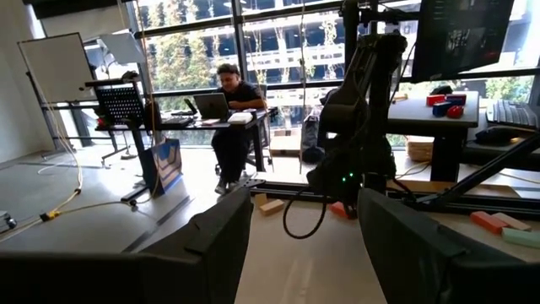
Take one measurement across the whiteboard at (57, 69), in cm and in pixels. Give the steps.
Actual size ≈ 81.1 cm
Opposite edges: (52, 37), (62, 101)
Size in pixels = √((62 - 52)² + (101 - 37)²) = 65 px
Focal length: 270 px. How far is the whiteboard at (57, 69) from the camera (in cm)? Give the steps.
Depth = focal length × actual size / size in pixels = 270 × 81.1 / 65 = 336.9 cm
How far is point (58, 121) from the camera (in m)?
4.387
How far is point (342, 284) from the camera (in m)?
0.474
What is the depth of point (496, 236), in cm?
54.3
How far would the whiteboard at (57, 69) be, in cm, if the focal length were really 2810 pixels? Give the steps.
Depth = focal length × actual size / size in pixels = 2810 × 81.1 / 65 = 3506.0 cm
